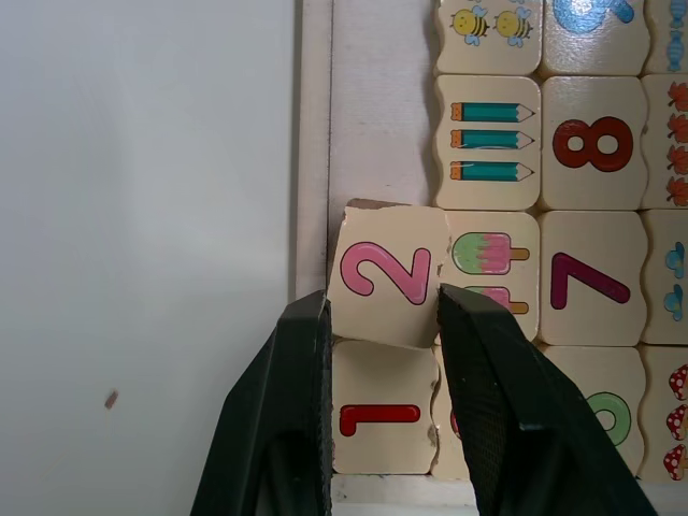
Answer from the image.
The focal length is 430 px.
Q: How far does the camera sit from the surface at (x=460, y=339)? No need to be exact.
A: 8 cm
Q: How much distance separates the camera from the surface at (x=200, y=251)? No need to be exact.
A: 12 cm
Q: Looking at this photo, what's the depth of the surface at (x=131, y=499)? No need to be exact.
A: 12 cm
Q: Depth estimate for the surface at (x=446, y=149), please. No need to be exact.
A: 11 cm
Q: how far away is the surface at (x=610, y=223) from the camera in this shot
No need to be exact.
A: 11 cm
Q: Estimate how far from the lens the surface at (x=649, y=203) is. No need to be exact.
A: 11 cm
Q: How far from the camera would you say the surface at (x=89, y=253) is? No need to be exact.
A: 12 cm
